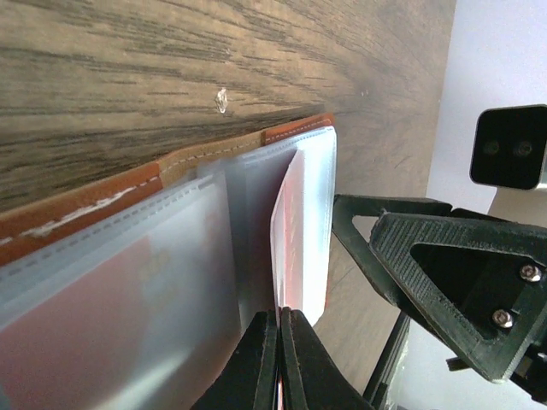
Query: Please compute the straight-line distance between the point at x=172, y=394 and the red credit card at x=289, y=213.
Result: around 6.7cm
Query: The point at x=444, y=55 and the point at x=289, y=104: distance?
Result: around 38.8cm
Query: Who is nearer to the camera, the red credit card at x=289, y=213 or the point at x=238, y=145?
Result: the point at x=238, y=145
Query: I'm trying to figure out if the point at x=444, y=55 or the point at x=175, y=299 is closer to the camera. Which?
Result: the point at x=175, y=299
Query: Let me know the depth of the point at x=172, y=394.
Result: around 8.6cm
Query: Of the point at x=217, y=43 and the point at x=276, y=103, which is a longer way from the camera?
Result: the point at x=276, y=103
Query: Report the point-to-point distance between the point at x=217, y=43 and the point at x=276, y=103.
Result: around 3.3cm
Query: what is distance of the point at x=289, y=104 to the camera
Result: around 12.3cm
